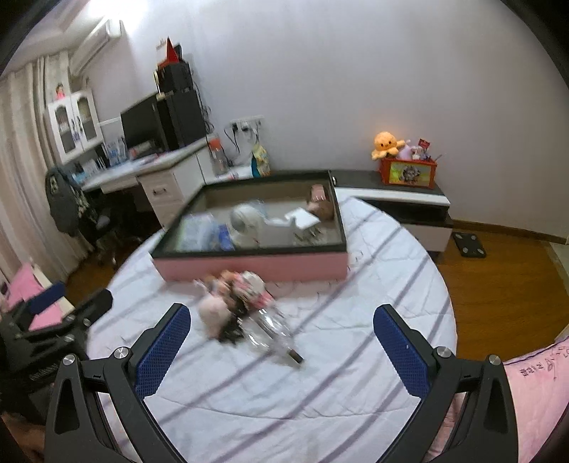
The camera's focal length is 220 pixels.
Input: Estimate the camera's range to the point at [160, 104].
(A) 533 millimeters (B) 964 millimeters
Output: (B) 964 millimeters
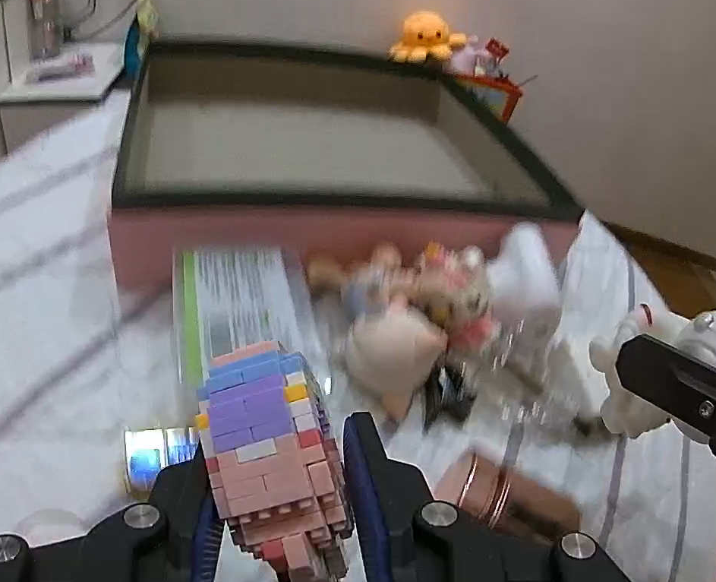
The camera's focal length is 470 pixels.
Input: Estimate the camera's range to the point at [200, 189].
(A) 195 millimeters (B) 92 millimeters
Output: (A) 195 millimeters
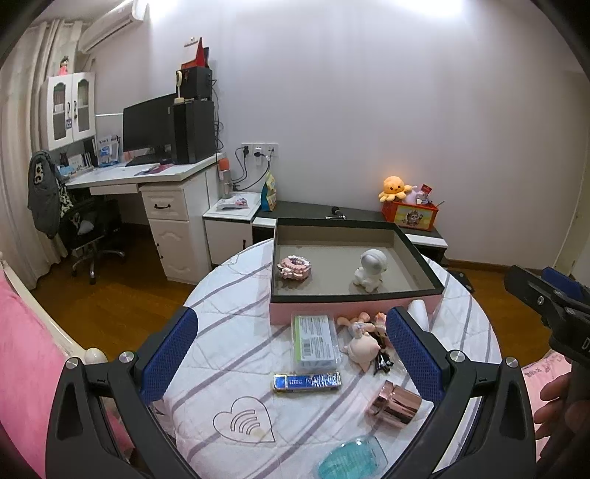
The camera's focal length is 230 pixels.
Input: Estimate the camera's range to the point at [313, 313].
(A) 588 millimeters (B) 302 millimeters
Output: (B) 302 millimeters
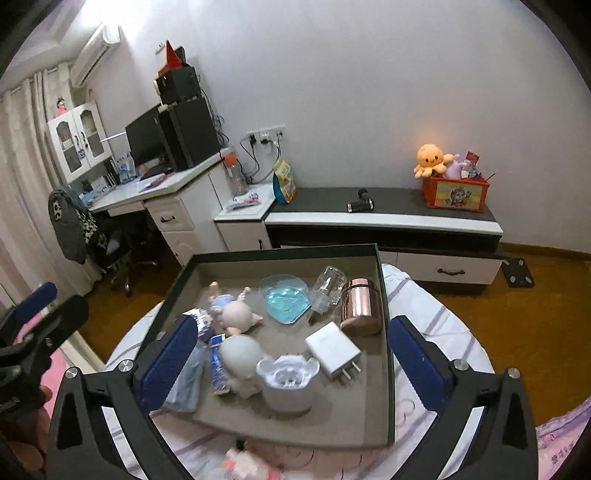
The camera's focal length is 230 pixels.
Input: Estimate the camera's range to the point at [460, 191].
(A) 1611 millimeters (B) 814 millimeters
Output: (B) 814 millimeters
